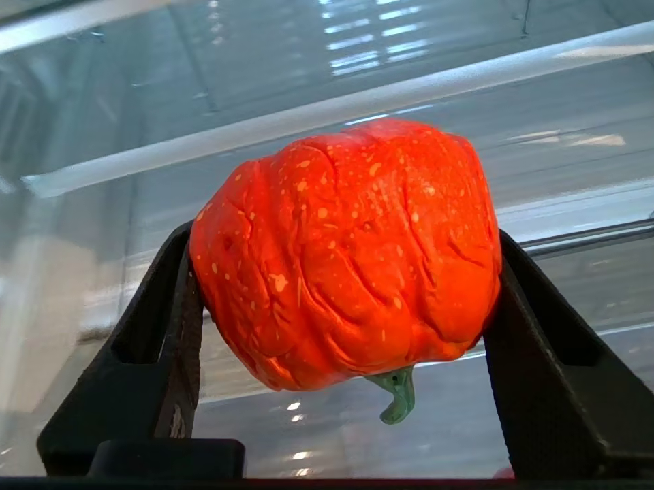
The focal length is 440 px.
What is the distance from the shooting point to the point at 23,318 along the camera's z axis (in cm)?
30.1

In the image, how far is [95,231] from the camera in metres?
0.30

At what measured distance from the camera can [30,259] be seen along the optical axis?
11.41 inches

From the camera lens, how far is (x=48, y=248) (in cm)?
29.4
